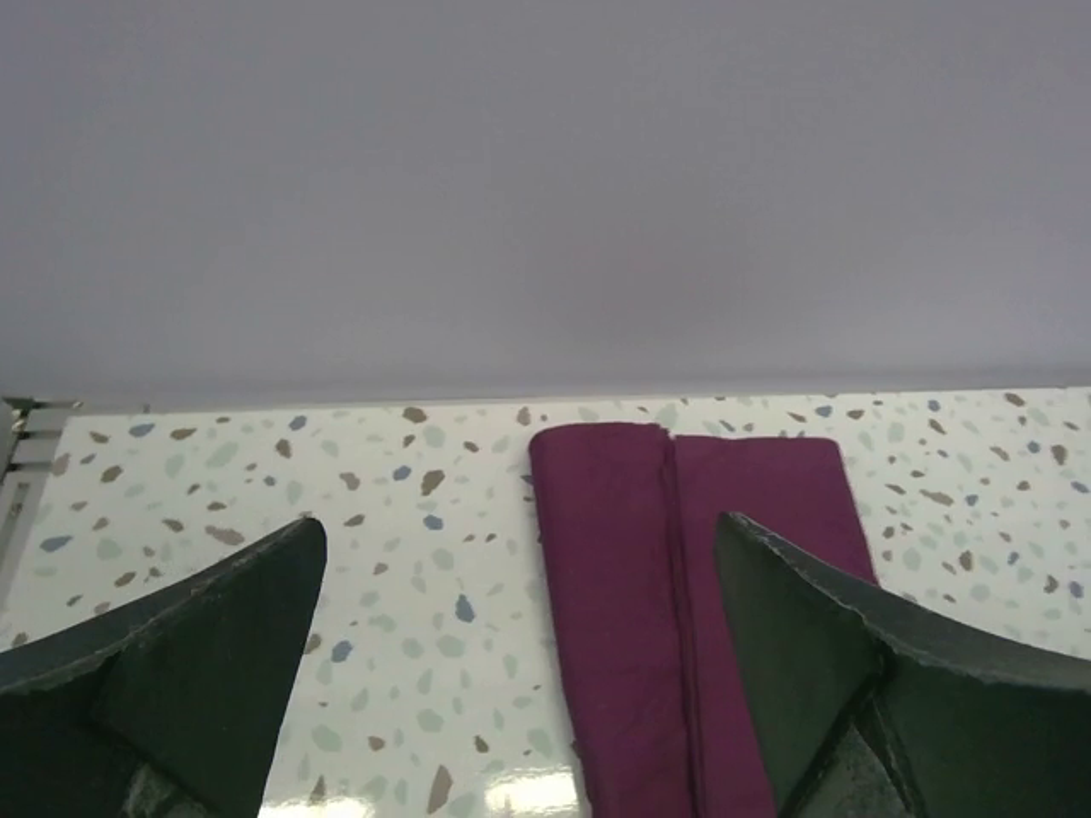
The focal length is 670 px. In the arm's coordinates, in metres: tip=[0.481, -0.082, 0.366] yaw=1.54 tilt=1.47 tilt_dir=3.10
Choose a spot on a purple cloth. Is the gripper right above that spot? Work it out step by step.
Purple cloth: pixel (634, 498)
Spot straight below the gripper: (475, 764)
Gap right in the image ~ 0.112 m
Gap up in the image ~ 0.186 m
Image right, in the arm's axes = (cos(yaw), sin(yaw)) = (cos(1.54), sin(1.54)) = (0.031, 1.000)
Image up, in the arm's axes = (-sin(yaw), cos(yaw)) = (-1.000, 0.031)
Move = gap right * image right + gap up * image up = 0.112 * (0.031, 1.000) + 0.186 * (-1.000, 0.031) = (-0.183, 0.118) m
New position = tip + move = (0.481, -0.082) + (-0.183, 0.118) = (0.298, 0.036) m
Distance to move = sqrt((-0.183)**2 + 0.118**2) = 0.218 m
Lined up (within 0.02 m)? 0.218 >= 0.02, so no
